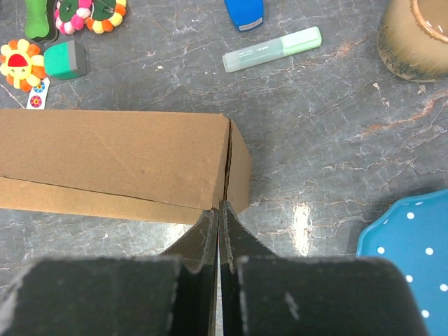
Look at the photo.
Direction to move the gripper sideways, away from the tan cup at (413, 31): left.
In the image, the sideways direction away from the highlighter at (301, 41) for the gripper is left.
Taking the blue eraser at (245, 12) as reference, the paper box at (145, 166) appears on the left side in the photo.
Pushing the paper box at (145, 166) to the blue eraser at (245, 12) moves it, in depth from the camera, farther
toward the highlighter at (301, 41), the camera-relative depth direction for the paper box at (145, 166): farther
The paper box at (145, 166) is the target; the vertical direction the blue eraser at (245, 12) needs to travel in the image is down.
